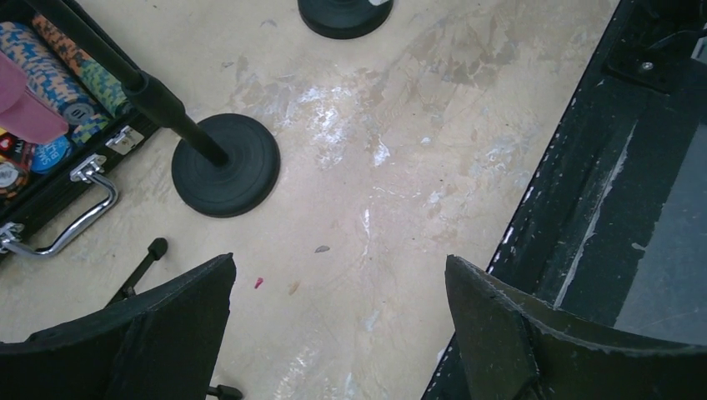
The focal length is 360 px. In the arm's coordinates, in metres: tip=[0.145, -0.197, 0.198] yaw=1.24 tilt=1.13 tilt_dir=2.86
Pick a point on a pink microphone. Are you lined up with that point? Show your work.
Pink microphone: pixel (25, 107)
Where the gripper would land if it went straight down: (367, 287)
Offset right in the picture ≈ -0.149 m
Offset up in the picture ≈ 0.070 m
Picture right, in the arm's axes = (cos(yaw), sin(yaw)) = (cos(1.24), sin(1.24)) = (0.325, 0.946)
Picture up, in the arm's axes = (-sin(yaw), cos(yaw)) = (-0.946, 0.325)
Move = offset right · picture right + offset up · picture up = -0.149 · (0.325, 0.946) + 0.070 · (-0.946, 0.325) = (-0.115, -0.118) m
Target = tip + move = (0.145, -0.197) + (-0.115, -0.118) = (0.030, -0.315) m
Length of the move = √((-0.115)² + (-0.118)²) = 0.165 m
Lined up (within 0.02 m)? 0.165 ≥ 0.02, so no
